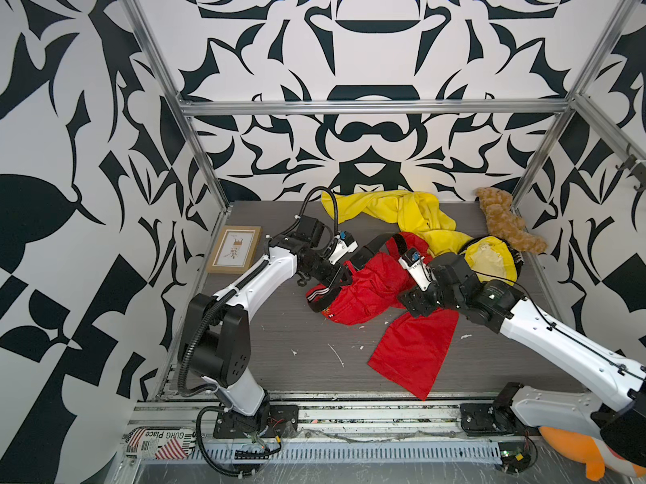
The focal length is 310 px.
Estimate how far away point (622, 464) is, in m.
0.64
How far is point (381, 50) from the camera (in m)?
0.83
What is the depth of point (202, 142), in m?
1.04
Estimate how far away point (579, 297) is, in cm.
91.8
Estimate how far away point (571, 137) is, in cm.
99.4
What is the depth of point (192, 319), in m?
0.46
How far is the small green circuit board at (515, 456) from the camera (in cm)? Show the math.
Opposite edges: (500, 457), (530, 456)
True size ≈ 6.9 cm
Size in the image = √((530 - 500)² + (457 - 456)²) = 30 px
Distance from the camera = focal length · true size / size in the image = 310 · 6.9 / 30 = 71.3 cm
